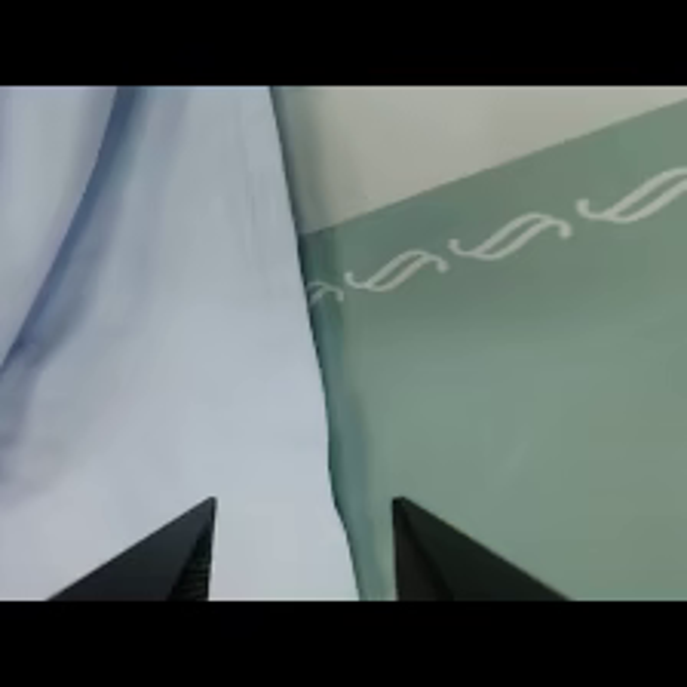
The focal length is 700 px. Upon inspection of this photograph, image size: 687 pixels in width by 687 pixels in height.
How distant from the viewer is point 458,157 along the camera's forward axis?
0.20 metres

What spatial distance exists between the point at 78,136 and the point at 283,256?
9.7 cm

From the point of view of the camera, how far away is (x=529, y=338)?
202mm

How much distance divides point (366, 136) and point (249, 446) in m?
0.12

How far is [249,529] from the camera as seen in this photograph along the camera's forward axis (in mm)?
289

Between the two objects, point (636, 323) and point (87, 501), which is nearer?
point (636, 323)

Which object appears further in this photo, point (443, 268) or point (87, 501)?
point (87, 501)

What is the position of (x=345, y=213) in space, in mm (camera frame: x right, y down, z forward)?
(15, -53, 220)

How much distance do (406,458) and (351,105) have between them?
11.3cm

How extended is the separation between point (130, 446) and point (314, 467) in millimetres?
95

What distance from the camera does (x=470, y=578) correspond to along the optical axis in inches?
5.59

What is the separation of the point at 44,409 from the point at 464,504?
20.4 cm

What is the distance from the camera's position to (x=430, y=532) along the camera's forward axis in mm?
169

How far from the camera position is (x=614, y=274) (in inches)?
7.28

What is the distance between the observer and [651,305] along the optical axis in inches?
7.20

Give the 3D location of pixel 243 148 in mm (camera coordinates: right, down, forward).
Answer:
(-18, -76, 230)

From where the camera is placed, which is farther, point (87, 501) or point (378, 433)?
point (87, 501)

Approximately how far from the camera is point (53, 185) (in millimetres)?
280

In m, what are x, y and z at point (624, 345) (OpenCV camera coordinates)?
(0.087, -0.010, 0.189)

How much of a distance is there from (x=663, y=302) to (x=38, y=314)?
247 mm

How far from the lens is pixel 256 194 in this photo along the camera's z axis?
0.767 ft
